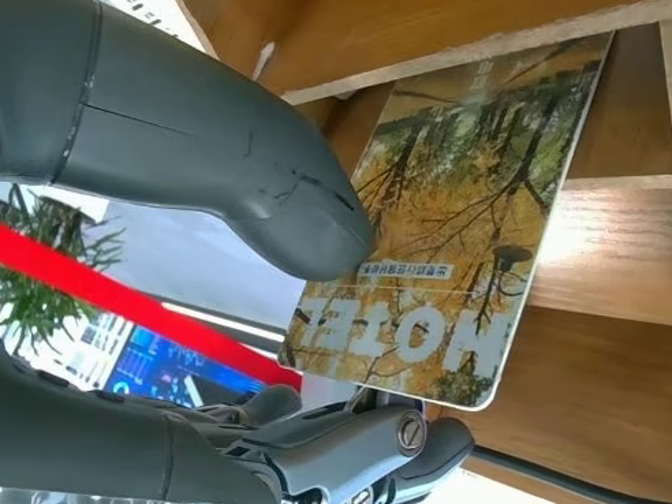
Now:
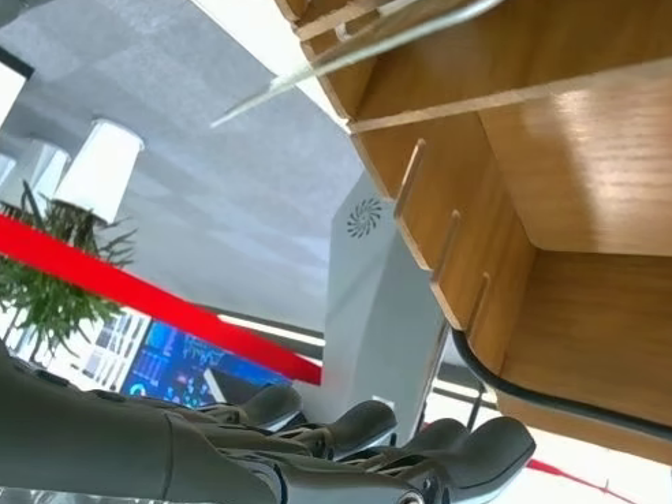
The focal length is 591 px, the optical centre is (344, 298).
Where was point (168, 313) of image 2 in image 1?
[151, 319]
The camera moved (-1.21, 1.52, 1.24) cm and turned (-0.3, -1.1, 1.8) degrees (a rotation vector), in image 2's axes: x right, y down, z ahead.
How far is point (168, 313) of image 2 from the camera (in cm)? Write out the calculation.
Match in image 1: (151, 319)
Lens distortion: small
Corrected for the turn = (151, 319) rotated by (0.3, 1.1, -1.8) degrees = (164, 322)
Parallax in y = 322 - 313 = 9 px, too small to triangulate
Estimated depth: about 97.2 cm
